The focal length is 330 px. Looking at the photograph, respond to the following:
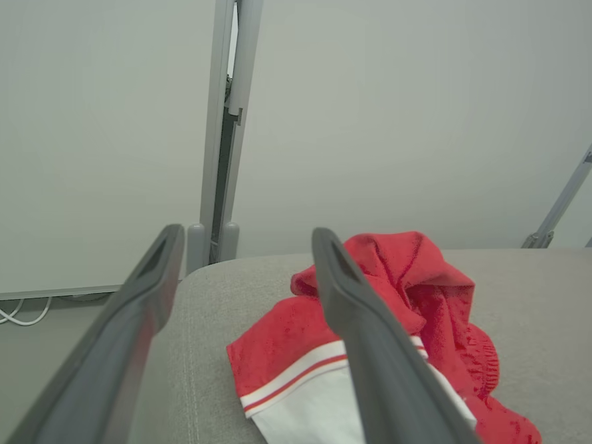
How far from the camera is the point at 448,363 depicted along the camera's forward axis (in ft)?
0.775

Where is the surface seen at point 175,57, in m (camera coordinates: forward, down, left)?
(0.516, -0.277, 0.202)

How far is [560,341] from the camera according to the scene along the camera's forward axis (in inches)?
15.74

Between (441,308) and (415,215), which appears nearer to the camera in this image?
(441,308)

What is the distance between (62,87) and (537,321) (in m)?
0.752

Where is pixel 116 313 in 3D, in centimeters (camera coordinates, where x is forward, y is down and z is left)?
(6.9, 2.1, 4.1)

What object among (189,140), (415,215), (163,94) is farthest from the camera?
(415,215)

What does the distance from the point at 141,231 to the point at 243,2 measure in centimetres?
47.3

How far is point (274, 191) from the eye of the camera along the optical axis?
0.726m

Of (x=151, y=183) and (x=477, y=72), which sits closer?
(x=151, y=183)

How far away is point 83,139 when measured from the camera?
0.519 m

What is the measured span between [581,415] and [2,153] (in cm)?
82.6

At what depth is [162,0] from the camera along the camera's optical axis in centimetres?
46.8

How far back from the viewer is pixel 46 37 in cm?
42.9

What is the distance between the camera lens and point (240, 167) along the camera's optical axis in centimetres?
66.6

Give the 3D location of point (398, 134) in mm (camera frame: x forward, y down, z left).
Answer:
(753, -194, -225)

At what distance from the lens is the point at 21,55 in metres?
0.426

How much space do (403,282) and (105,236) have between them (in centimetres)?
60.5

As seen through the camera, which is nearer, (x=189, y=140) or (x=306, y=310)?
(x=306, y=310)

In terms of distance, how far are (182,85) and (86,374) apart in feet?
1.892

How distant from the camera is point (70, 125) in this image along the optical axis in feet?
1.640

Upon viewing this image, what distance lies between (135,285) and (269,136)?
60.6 cm

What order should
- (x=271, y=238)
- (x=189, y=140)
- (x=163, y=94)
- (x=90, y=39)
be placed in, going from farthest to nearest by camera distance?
1. (x=271, y=238)
2. (x=189, y=140)
3. (x=163, y=94)
4. (x=90, y=39)
